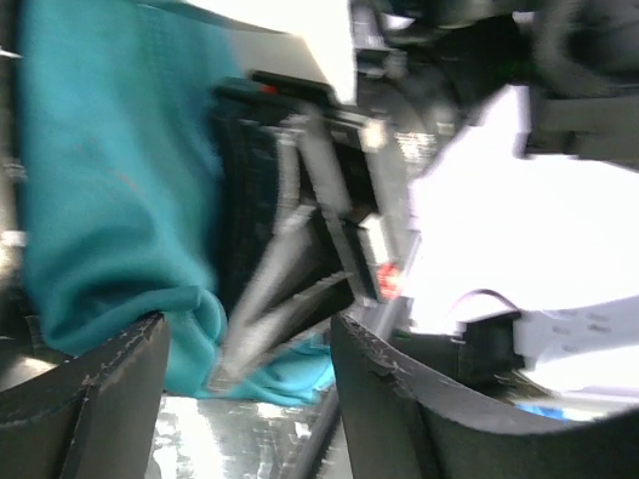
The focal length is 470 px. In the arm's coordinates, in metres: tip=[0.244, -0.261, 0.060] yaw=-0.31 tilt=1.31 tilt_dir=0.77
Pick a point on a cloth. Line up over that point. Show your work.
Cloth: at (123, 212)
Spot straight below the gripper: (121, 326)
Gap right in the picture ≈ -0.023 m
Gap up in the picture ≈ 0.036 m
Picture right, in the arm's axes = (cos(yaw), sin(yaw)) = (cos(-0.31), sin(-0.31)) = (0.952, -0.305)
Picture up, in the arm's axes = (-sin(yaw), cos(yaw)) = (0.305, 0.952)
Move = gap right × picture right + gap up × picture up = -0.023 × (0.952, -0.305) + 0.036 × (0.305, 0.952) = (-0.011, 0.041) m
New position = tip + move = (0.244, -0.261) + (-0.011, 0.041) = (0.233, -0.220) m
Length of the move = √((-0.011)² + 0.041²) = 0.042 m
Lined up already (within 0.02 m)? 0.042 ≥ 0.02, so no
